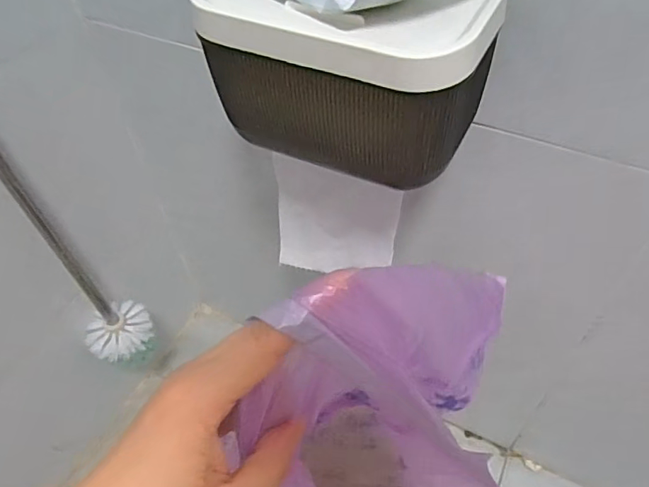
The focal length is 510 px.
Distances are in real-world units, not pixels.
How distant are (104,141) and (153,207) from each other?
12.3 centimetres

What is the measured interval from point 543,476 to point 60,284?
734 mm

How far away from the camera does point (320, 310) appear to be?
201 millimetres

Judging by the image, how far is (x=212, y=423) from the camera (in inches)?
7.78

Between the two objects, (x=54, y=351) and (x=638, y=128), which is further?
(x=54, y=351)

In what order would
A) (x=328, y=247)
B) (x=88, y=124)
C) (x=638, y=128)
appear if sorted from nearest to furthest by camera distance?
(x=638, y=128)
(x=328, y=247)
(x=88, y=124)

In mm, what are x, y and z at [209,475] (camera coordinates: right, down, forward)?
(-45, 91, 203)

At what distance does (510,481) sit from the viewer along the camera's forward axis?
76.2 centimetres

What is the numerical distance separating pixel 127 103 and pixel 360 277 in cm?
53.6

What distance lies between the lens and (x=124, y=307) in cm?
73.4

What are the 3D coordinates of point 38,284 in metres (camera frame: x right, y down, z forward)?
(-0.345, 0.050, 0.637)

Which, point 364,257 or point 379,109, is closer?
point 379,109

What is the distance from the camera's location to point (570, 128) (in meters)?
0.376

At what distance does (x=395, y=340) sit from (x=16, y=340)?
21.95 inches

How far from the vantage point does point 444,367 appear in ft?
1.058

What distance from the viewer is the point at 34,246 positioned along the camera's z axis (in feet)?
2.028

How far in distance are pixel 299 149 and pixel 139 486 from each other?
0.231 metres

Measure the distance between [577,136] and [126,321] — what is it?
0.607m

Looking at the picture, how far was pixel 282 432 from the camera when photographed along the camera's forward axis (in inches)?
9.01

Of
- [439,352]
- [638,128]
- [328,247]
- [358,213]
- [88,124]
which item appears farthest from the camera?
[88,124]

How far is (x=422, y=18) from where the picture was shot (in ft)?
0.936

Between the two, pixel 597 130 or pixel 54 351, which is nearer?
pixel 597 130

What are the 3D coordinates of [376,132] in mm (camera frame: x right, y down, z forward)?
(34, -70, 324)
